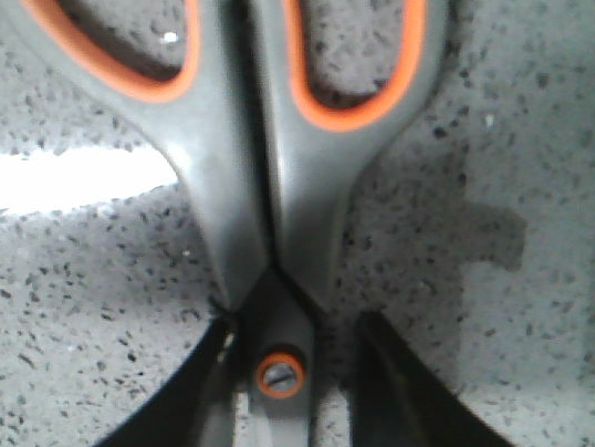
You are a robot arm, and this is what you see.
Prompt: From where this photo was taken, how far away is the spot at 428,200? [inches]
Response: 4.6 inches

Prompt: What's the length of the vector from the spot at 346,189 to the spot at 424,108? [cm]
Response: 2.3 centimeters

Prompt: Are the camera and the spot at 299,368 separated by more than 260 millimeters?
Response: no

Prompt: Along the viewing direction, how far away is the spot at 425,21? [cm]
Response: 9.6 centimeters

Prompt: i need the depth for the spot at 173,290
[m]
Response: 0.125 meters

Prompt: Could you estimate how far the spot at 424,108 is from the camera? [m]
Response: 0.110 meters

